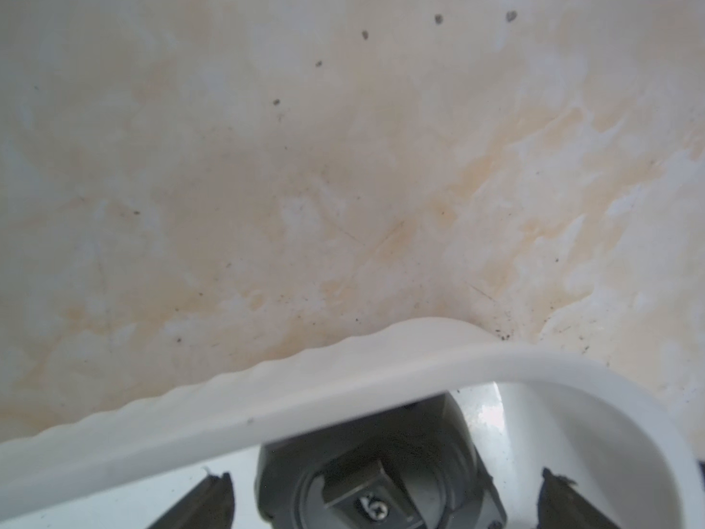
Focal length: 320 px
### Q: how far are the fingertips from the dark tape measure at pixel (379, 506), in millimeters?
11 millimeters

